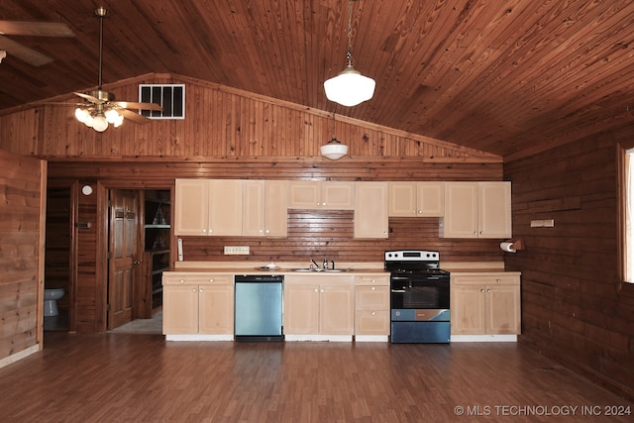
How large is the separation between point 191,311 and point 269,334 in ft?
3.28

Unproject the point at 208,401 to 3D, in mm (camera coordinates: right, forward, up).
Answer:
(-871, 3658, -1527)

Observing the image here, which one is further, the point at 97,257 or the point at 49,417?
the point at 97,257

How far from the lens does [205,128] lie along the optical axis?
600 centimetres

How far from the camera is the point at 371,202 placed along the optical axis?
233 inches

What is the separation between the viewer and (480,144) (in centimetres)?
564

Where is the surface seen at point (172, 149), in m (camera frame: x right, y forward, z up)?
(-1.89, 5.98, 0.82)

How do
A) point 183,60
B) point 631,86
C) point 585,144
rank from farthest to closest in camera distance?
point 183,60 → point 585,144 → point 631,86

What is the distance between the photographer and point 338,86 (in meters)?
2.60

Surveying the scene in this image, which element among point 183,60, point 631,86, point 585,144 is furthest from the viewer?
point 183,60

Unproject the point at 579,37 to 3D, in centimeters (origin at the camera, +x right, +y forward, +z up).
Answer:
(154, 267, 102)

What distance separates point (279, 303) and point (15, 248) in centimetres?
292

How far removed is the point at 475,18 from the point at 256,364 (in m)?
3.69

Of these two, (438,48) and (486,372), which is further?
(486,372)

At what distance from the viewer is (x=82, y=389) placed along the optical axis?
3.94 metres

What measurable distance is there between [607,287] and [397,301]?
2.23m

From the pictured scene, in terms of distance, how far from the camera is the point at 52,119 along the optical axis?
597 cm

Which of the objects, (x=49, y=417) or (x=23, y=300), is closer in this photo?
(x=49, y=417)

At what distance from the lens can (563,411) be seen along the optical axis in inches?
138

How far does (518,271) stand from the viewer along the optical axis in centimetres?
568

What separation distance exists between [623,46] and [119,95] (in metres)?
5.55

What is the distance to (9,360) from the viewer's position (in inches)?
183

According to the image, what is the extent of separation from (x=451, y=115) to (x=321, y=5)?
2.15 m
